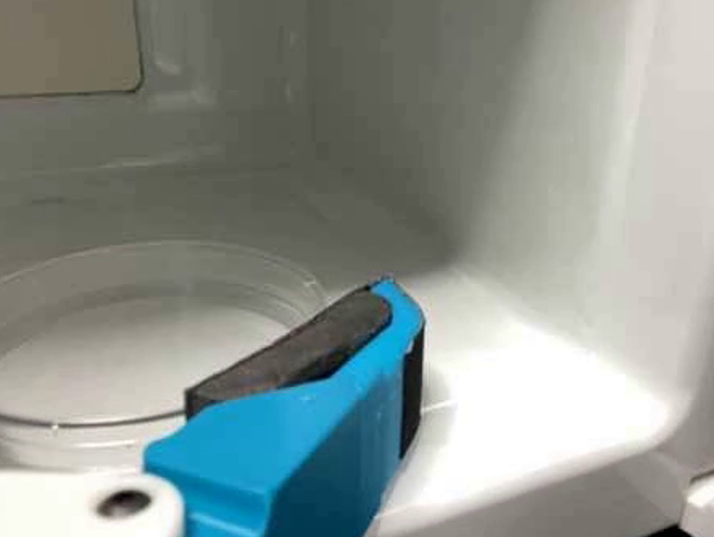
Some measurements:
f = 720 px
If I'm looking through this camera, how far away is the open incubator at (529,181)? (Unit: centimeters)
Roughly 21.5 cm.
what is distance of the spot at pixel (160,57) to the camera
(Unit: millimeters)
Looks like 340 mm.
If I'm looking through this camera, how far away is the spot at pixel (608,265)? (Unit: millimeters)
The depth is 190 mm.
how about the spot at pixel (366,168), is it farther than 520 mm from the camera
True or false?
false
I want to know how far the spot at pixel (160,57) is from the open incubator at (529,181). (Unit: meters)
Close to 0.205 m.
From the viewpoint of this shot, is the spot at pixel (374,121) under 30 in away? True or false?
true
